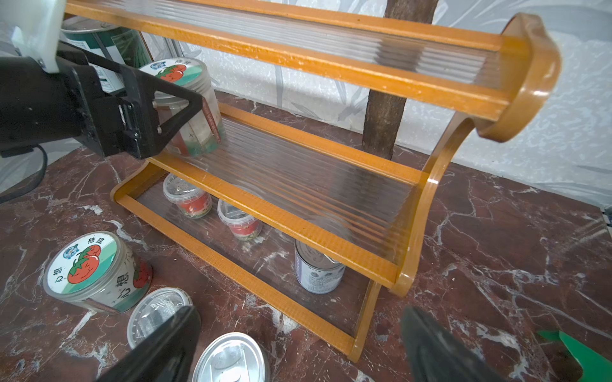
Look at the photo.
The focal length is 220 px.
[request] Tell me how to nudge the arm so it's aiming right at the silver tin at column 232, row 360. (in inches)
[reply] 2.9 inches left and 6.7 inches down should do it.
[request] What is the forward (approach-axis) distance from the jaw tips to the tomato-lid jar at column 96, row 276? (in inches)
[reply] The tomato-lid jar at column 96, row 276: 5.0 inches.
[request] In the direction the gripper is pointing, how far off is the silver tin at column 232, row 360? (in inches)
[reply] Roughly 2.8 inches.
[request] How big is the gap between the gripper tips and the red-labelled cup at column 192, row 199? (in inches)
[reply] It's 12.2 inches.
[request] Should the hand be moved left or right to match up with the tomato-lid jar at column 96, row 276?
[reply] Confirmed: left.
